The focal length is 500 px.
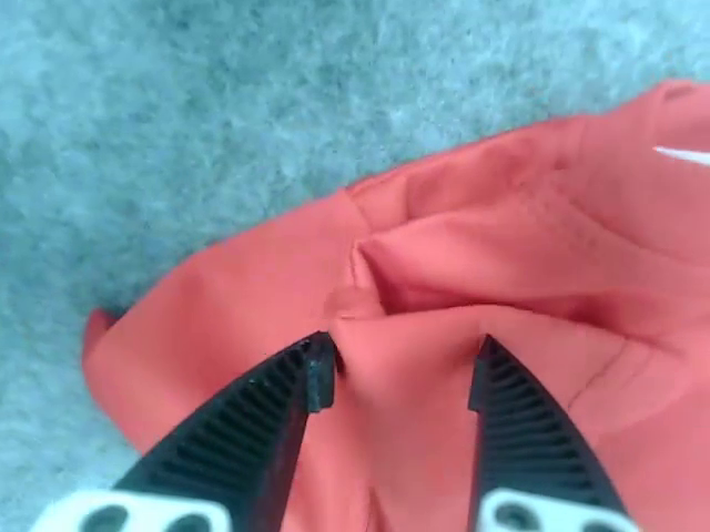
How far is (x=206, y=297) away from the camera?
13.0 cm

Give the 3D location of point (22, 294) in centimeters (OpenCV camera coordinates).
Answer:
(-8.9, 0.7, 13.1)

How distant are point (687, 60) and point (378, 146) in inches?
2.90

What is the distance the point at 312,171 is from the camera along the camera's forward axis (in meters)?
0.122

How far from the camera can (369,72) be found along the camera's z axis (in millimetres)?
114

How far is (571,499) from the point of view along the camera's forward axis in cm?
7.8

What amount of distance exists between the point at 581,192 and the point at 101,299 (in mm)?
127

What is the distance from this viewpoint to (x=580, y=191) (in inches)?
4.92

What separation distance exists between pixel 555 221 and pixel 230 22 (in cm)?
9.0

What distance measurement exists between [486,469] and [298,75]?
0.090 metres

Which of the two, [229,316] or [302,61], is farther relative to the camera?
[229,316]

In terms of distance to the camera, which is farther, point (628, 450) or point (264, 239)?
point (628, 450)

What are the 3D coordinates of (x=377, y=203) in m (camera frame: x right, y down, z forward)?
(0.003, -0.015, 0.122)

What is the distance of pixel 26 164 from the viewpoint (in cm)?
11.8

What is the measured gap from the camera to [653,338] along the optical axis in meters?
0.138

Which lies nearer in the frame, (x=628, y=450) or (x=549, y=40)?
(x=549, y=40)

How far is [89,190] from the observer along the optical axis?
12.1cm

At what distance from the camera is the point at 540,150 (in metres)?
0.119

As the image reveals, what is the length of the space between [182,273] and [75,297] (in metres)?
0.030

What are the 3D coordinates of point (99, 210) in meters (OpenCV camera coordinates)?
(-0.065, -0.014, 0.123)

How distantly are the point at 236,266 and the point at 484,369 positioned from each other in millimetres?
66
